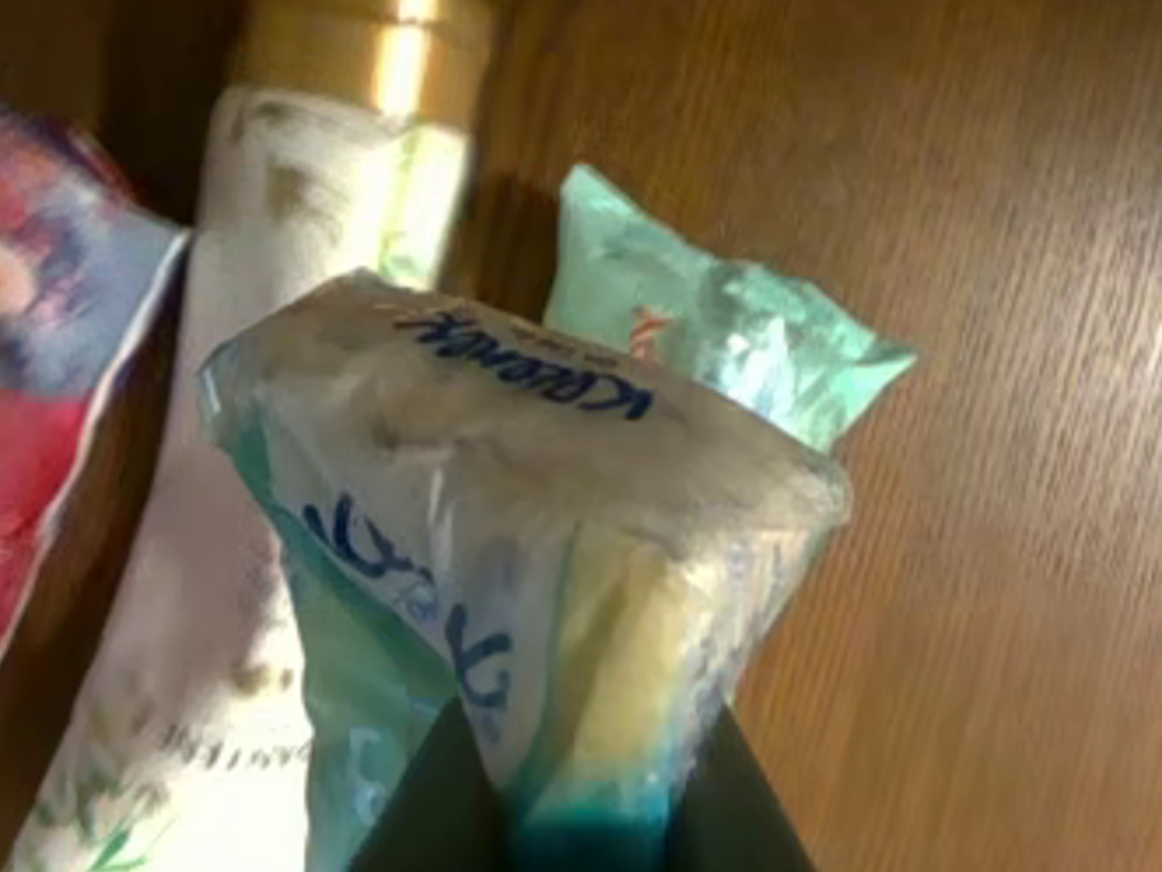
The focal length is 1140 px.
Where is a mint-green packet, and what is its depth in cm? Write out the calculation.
Pixel: (740, 327)
Edges: (561, 243), (868, 403)
Size in pixels = √((868 − 561)² + (403 − 243)²) = 346 px
Actual size ≈ 7.5 cm
Distance from the camera = focal length × actual size / size in pixels = 1140 × 7.5 / 346 = 24.7 cm
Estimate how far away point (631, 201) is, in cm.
24.8
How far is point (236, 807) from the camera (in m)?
0.216
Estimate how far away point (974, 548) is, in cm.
25.9
